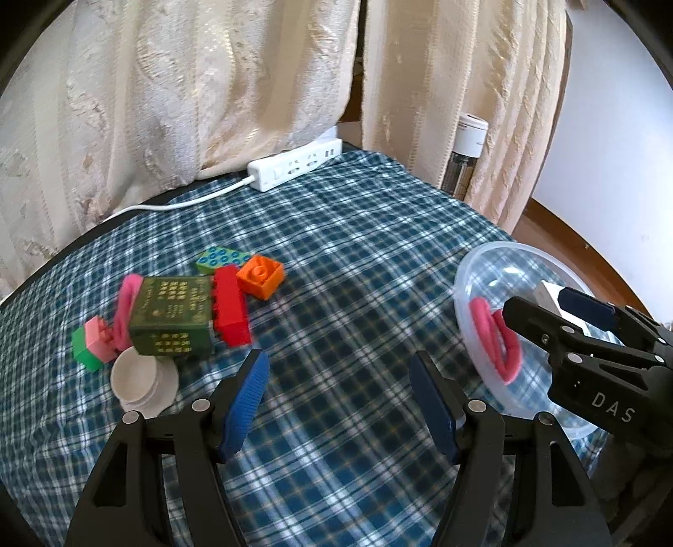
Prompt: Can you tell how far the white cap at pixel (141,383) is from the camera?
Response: about 14.1 centimetres

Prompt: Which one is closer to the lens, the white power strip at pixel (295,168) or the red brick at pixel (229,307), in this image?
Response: the red brick

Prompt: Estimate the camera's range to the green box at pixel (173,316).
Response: about 15.9 centimetres

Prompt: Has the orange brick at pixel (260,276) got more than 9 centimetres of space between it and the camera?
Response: yes

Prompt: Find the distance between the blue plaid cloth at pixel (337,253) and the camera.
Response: about 27.1 centimetres

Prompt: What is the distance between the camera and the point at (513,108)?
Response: about 65.7 centimetres

